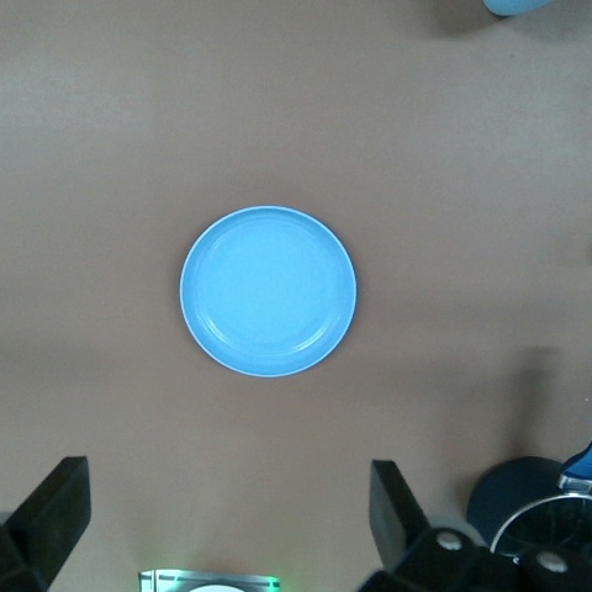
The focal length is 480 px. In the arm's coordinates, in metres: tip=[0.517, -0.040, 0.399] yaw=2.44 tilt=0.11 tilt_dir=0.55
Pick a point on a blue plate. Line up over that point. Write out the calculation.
Blue plate: pixel (267, 280)
Where the gripper would land: (264, 275)
Gap right in the picture ~ 0.002 m
Gap up in the picture ~ -0.006 m
Picture right, in the arm's axes = (cos(yaw), sin(yaw)) = (cos(2.44), sin(2.44)) = (-0.764, 0.645)
Picture up, in the arm's axes = (-sin(yaw), cos(yaw)) = (-0.645, -0.764)
Move = gap right * picture right + gap up * picture up = 0.002 * (-0.764, 0.645) + (-0.006) * (-0.645, -0.764) = (0.002, 0.006) m
New position = tip + move = (0.517, -0.040) + (0.002, 0.006) = (0.519, -0.034) m
Length of the move = sqrt(0.002**2 + 0.006**2) = 0.006 m
Already lined up (within 0.02 m)? 0.006 < 0.02, so yes
